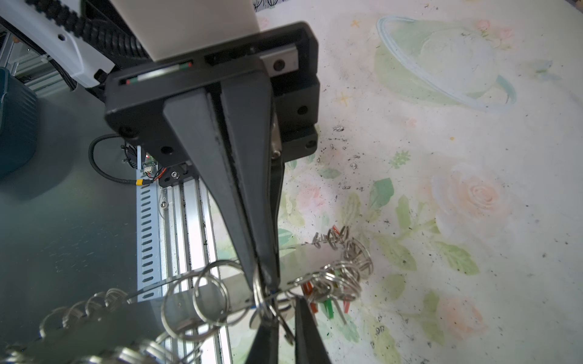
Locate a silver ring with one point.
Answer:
[258,293]

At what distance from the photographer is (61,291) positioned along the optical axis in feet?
1.073

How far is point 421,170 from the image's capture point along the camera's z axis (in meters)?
0.303

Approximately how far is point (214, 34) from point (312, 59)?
4.7 cm

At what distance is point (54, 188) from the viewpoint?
1.319ft

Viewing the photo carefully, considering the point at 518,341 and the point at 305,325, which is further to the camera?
the point at 518,341

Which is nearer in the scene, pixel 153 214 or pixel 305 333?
pixel 305 333

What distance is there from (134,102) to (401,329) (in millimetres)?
318

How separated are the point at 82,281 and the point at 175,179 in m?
0.207

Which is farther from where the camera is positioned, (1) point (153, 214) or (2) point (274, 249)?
(1) point (153, 214)

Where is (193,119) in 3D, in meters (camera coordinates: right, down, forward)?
(-0.038, -0.028, 0.083)

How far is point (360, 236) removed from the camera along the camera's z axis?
285 millimetres

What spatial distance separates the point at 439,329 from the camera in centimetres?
23.8

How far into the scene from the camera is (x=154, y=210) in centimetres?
35.0

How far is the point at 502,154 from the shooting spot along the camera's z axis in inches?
11.54

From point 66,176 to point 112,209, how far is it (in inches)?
5.83

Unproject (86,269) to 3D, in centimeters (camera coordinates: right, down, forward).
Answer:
(-32.7, 11.6, 33.4)

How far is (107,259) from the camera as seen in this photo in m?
0.334
